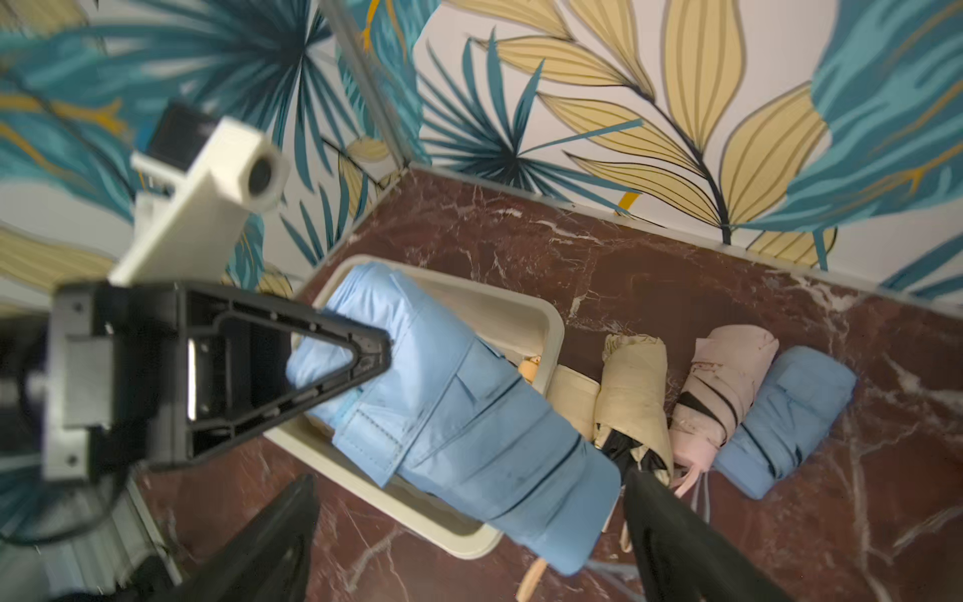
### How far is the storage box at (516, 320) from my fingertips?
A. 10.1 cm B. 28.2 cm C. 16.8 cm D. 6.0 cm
B. 28.2 cm

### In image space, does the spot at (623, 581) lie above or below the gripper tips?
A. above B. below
B. below

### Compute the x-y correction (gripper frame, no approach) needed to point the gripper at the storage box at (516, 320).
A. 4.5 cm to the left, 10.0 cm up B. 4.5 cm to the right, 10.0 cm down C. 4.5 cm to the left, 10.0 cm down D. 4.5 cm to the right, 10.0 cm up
B. 4.5 cm to the right, 10.0 cm down

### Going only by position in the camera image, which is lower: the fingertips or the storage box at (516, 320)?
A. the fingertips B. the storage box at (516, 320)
A. the fingertips

